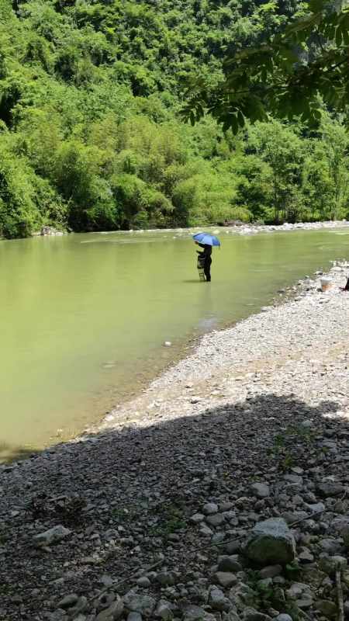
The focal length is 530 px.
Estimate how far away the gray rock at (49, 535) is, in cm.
389.3
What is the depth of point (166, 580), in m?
3.240
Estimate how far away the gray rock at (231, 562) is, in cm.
327.9
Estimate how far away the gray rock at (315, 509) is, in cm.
393.9
